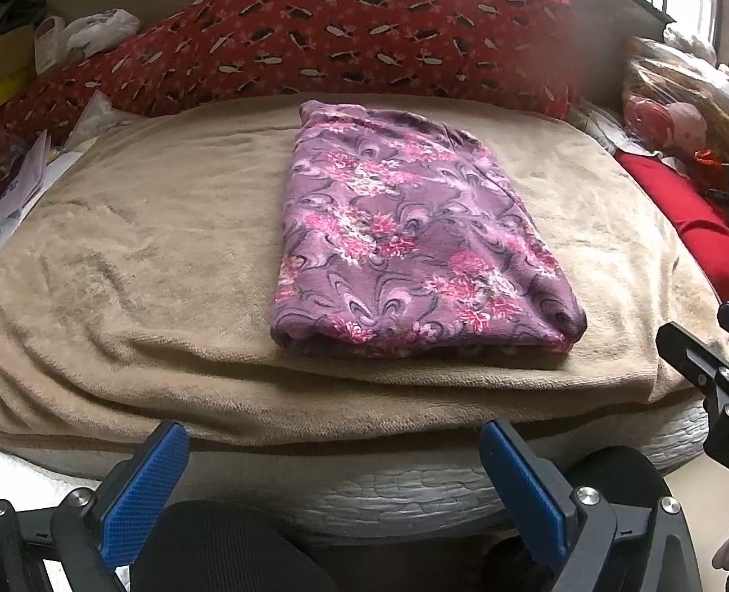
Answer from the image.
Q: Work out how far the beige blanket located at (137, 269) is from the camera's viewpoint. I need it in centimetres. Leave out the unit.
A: 24.9
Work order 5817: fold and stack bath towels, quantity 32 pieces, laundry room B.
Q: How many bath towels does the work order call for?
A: The work order calls for 32 pieces.
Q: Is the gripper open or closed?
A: The gripper is open.
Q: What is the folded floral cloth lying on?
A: The folded floral cloth is lying on a beige blanket.
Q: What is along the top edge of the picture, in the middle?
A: It is a red fabric with a dark and white pattern.
